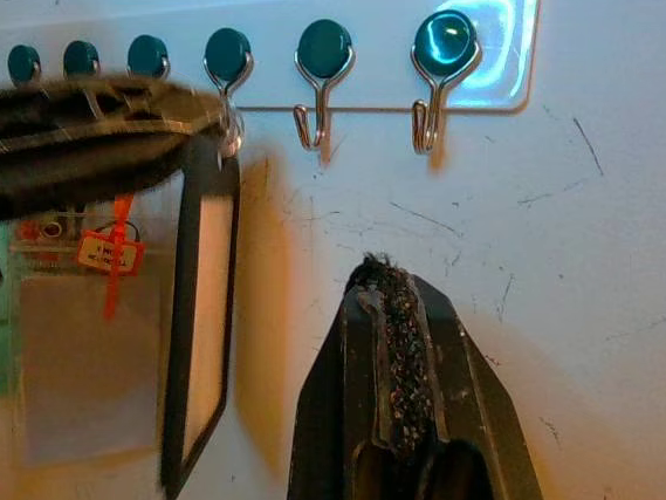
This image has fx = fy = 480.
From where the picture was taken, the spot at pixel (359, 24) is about 15.4 cm away.
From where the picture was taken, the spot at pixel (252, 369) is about 18.7 cm away.
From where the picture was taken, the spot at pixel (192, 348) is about 12.8 cm away.
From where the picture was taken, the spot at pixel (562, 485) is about 14.0 cm away.
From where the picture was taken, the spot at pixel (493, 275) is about 14.5 cm away.
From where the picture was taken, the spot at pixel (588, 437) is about 13.6 cm away.
